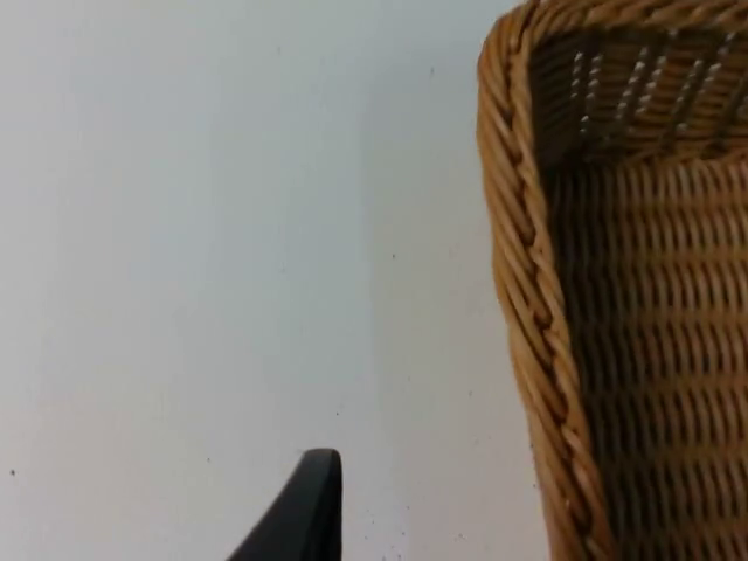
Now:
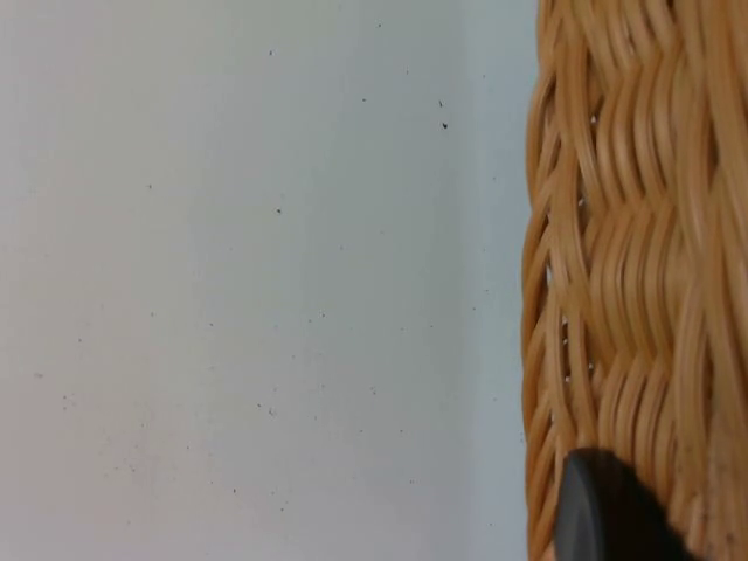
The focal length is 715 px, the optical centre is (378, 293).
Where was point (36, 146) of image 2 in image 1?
[302, 213]
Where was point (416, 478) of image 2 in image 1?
out of view
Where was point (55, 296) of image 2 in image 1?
[325, 358]
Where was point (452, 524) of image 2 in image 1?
out of view
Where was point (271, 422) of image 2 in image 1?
hidden
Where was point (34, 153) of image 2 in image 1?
[300, 220]
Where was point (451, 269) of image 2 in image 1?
out of view
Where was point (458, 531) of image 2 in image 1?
out of view
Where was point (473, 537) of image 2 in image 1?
out of view
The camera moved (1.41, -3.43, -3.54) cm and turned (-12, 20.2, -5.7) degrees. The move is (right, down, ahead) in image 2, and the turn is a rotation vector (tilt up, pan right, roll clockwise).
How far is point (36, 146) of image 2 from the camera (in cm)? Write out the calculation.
Same point in image 1: (302, 213)
Lens distortion: small
Corrected for the turn = (302, 213) rotated by (12, -20.2, 5.7) degrees = (31, 13)
Disparity in y = 13 - 146 = -133 px
Pixels from centre = 13 - 293 = -280 px
Depth = (focal length × move down - pixels from centre × move ahead) / disparity = (715 × (-3.43) - (-280) × (-3.54)) / (-133) = (-2452.45 - 991.2) / (-133) = -3443.65 / (-133) = 25.9 cm
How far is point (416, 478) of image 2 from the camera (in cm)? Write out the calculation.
Same point in image 1: out of view, so can't triangulate
Estimated depth ≈ 32.4 cm
